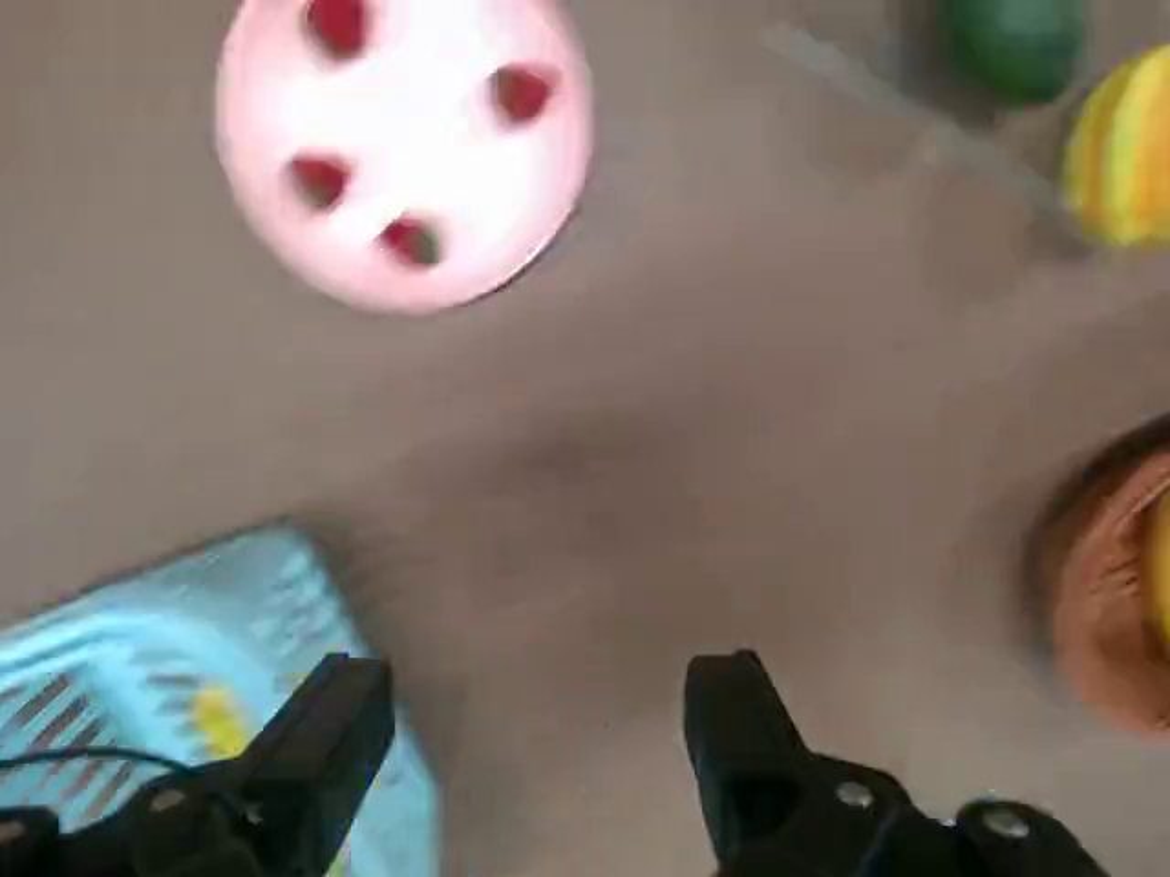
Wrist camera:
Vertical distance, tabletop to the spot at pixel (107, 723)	2.5 cm
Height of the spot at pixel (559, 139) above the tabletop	1.7 cm
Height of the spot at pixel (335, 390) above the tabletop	0.0 cm
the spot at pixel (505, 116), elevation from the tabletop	2.0 cm
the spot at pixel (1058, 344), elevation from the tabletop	0.0 cm
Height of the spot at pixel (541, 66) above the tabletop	1.7 cm
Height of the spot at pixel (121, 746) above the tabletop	2.6 cm
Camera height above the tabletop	45.5 cm
